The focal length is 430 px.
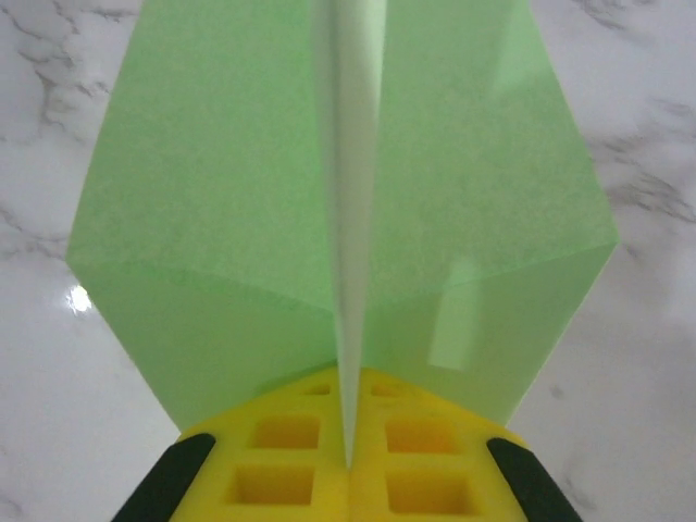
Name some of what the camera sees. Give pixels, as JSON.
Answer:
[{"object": "paper plane", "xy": [207, 207]}]

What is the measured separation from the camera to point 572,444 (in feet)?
0.475

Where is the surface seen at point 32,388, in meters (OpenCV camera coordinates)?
(-0.096, 0.040, 0.129)

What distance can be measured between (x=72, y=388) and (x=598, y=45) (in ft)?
0.674

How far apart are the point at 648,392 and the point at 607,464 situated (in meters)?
0.029

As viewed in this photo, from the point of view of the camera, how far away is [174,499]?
50 mm

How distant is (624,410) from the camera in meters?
0.147

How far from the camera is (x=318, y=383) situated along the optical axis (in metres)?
0.082

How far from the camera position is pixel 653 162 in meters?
0.146

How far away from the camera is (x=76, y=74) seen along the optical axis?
12.9cm

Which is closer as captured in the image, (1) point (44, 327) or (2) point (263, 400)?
(2) point (263, 400)

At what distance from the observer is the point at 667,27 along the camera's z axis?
0.479 feet

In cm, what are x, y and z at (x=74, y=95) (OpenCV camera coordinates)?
(-8.3, -5.0, 12.9)

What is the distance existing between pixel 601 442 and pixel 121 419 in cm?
16.0

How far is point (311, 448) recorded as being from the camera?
0.234ft

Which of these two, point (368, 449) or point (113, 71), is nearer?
point (368, 449)

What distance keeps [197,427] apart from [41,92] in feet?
0.396
